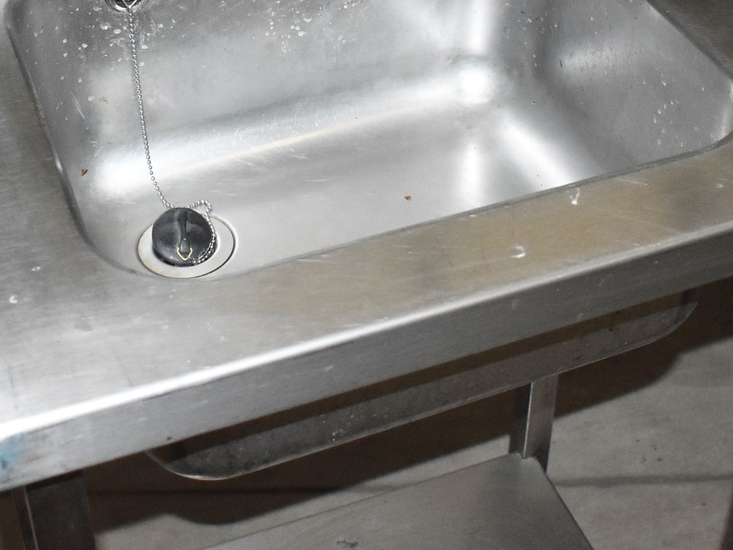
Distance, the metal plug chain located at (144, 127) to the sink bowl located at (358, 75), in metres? 0.19 m
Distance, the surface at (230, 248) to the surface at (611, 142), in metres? 0.31 m
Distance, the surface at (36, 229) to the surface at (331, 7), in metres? 0.41 m
